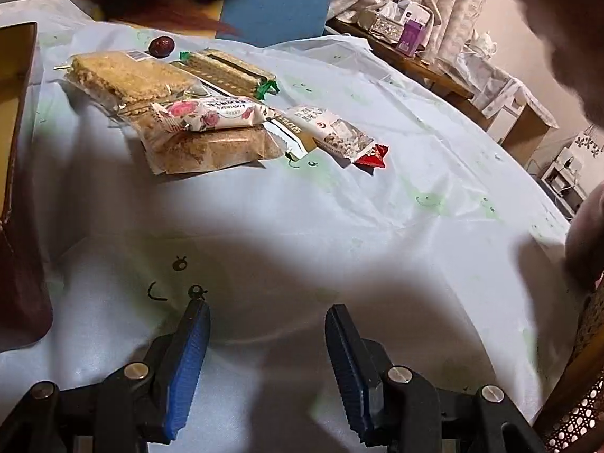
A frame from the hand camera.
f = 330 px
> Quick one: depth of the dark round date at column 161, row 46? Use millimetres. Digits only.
307
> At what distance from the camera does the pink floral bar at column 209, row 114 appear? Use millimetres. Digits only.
175
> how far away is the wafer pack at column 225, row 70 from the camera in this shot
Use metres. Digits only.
0.303
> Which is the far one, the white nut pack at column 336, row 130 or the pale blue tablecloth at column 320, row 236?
white nut pack
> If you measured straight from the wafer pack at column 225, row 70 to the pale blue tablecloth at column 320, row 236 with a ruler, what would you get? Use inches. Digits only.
8.5
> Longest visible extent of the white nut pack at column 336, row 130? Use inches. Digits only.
3.9
